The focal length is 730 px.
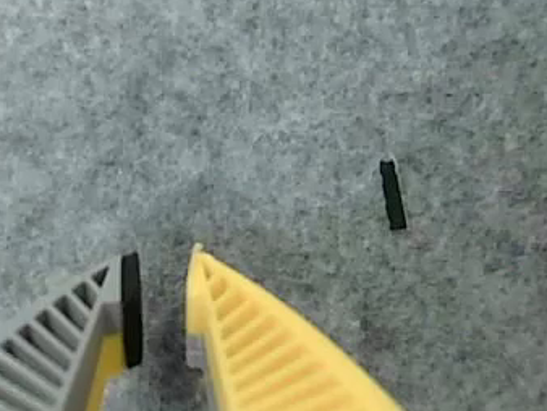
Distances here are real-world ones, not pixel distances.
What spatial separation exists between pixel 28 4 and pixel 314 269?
0.072m

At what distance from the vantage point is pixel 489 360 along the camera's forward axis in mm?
139

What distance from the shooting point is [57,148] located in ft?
0.425

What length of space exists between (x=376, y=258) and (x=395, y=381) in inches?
0.86

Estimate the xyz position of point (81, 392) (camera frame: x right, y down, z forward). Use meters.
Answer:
(-0.025, 0.025, 0.097)

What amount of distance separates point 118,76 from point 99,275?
3.8 centimetres

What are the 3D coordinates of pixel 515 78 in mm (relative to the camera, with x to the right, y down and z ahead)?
(44, -24, 142)

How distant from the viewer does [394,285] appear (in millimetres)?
138

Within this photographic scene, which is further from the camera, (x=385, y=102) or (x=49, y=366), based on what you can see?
(x=385, y=102)

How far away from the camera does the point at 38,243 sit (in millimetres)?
129

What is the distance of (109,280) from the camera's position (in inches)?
4.41

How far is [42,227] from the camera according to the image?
0.129 m

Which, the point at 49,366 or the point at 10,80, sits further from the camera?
the point at 10,80

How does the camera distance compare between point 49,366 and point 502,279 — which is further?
point 502,279

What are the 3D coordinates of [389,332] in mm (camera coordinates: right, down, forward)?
(20, 23, 137)

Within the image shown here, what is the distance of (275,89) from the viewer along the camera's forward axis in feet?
0.445

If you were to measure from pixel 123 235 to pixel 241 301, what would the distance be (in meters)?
0.029

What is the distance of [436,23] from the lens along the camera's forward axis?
0.140m

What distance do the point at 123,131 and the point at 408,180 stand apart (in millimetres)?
53

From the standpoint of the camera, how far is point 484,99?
0.141 meters

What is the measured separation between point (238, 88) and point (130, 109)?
0.020 meters
